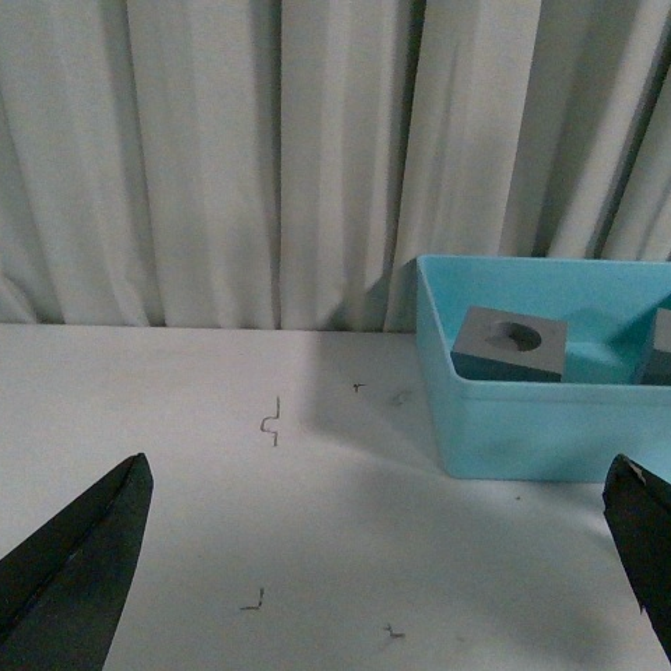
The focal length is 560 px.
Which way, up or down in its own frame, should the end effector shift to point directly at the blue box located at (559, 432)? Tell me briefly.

It's down in the gripper's frame.

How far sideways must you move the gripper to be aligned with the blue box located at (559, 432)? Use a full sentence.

Measured left/right from the fingertips, the blue box located at (559, 432) sits 0.176 m to the right.

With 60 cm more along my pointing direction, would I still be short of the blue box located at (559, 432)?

Nope.

